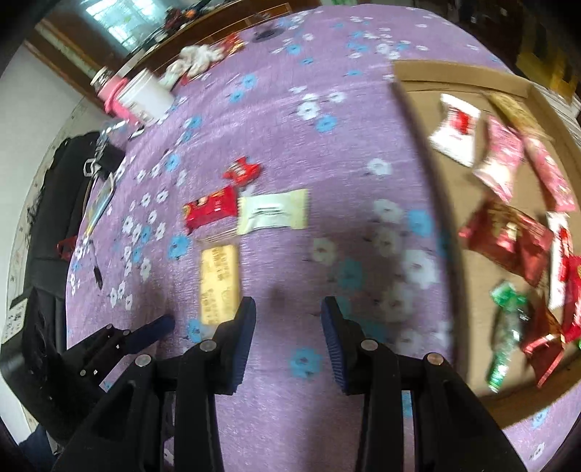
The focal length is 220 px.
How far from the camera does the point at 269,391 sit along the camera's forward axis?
0.138 m

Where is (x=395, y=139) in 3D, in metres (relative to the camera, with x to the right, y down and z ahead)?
(0.094, -0.092, 0.164)

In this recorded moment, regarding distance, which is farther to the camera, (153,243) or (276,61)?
(276,61)

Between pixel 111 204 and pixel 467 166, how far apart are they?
1.597 ft

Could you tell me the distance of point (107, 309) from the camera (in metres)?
0.232

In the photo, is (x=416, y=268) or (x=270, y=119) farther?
(x=270, y=119)

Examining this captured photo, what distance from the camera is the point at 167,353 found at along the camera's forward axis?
17.6 centimetres

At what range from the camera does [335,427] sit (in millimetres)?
114

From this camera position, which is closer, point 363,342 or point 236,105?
point 363,342

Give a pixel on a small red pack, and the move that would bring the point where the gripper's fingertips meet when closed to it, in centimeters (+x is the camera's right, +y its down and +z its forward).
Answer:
[242, 171], offset (-4.2, -10.2, 6.1)

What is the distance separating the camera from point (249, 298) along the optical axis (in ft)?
0.387

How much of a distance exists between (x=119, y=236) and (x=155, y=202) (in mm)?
91

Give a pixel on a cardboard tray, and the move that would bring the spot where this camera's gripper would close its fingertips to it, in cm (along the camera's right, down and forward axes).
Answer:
(418, 120), offset (12.1, -15.3, 3.2)

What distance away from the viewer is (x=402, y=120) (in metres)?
0.167

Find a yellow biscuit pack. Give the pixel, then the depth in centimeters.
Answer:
(219, 283), 16.8 centimeters

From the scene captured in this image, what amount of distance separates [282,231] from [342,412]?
0.143 meters

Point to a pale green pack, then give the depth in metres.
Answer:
[274, 214], 0.165 metres

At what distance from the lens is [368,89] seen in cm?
19.2

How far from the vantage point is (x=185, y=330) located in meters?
0.176

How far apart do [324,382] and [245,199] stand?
15.2cm

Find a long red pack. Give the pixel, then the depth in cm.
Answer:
(211, 211), 18.9 cm

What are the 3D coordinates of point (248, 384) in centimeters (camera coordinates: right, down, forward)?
(-3.1, 10.7, 14.4)
